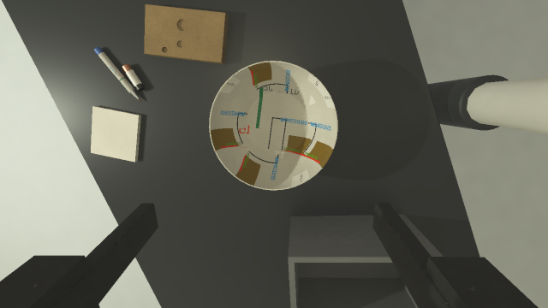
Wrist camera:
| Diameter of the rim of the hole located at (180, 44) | 0.5 inches |
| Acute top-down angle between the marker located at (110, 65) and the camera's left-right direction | 52° |
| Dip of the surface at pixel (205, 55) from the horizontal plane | 1° |
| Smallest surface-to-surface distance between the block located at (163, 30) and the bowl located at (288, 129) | 2.3 inches |
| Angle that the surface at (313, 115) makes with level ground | 49° |
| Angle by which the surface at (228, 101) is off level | 68° |
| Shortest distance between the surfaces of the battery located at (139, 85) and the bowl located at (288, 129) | 6.7 inches |
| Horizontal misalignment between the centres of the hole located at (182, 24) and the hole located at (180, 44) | 1.2 inches |
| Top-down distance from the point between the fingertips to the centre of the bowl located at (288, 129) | 1.1 inches |
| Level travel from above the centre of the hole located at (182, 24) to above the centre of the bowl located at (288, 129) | 9.2 inches |
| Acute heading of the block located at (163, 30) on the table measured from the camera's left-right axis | 7° |
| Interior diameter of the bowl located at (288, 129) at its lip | 7.6 inches |
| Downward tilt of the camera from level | 78° |
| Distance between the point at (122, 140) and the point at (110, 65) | 5.6 inches |
